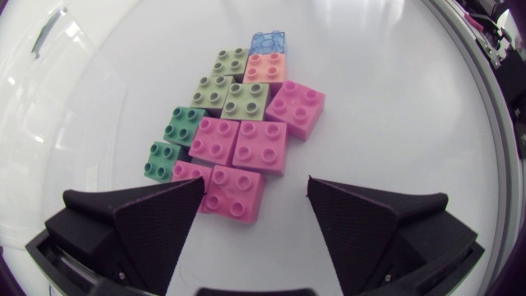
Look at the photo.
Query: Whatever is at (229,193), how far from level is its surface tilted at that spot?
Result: 3 degrees
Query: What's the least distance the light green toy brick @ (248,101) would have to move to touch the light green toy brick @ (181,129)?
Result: 0.015 m
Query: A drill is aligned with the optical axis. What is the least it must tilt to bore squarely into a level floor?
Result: 22 degrees
